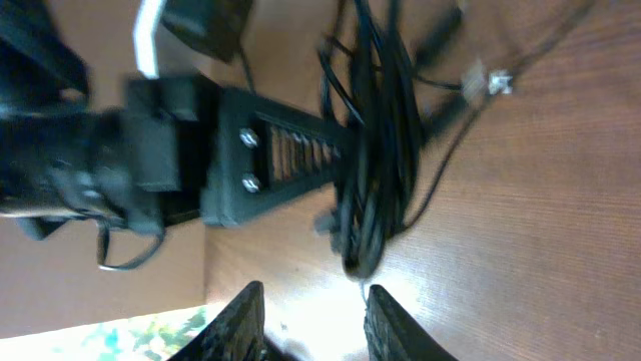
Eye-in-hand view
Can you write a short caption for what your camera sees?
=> A bundle of black cables and dark equipment above a brown surface, with black gripper fingers at the bottom edge.
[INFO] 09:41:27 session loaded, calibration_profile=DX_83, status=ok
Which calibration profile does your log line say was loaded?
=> The log line gives the calibration profile as DX_83.
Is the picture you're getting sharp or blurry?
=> It's fairly blurry, especially around the dark objects on the left.
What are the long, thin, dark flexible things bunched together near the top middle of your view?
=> black cables
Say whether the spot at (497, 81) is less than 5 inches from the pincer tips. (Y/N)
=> N.
